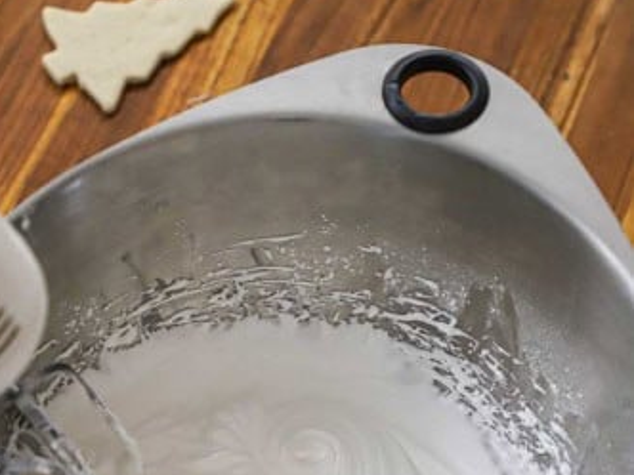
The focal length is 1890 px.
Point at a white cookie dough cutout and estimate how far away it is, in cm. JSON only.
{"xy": [126, 39], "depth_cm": 84.1}
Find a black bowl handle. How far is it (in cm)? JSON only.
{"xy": [445, 67], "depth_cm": 71.2}
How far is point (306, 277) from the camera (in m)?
0.811
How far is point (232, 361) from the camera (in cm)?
83.3
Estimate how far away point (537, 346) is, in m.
0.769
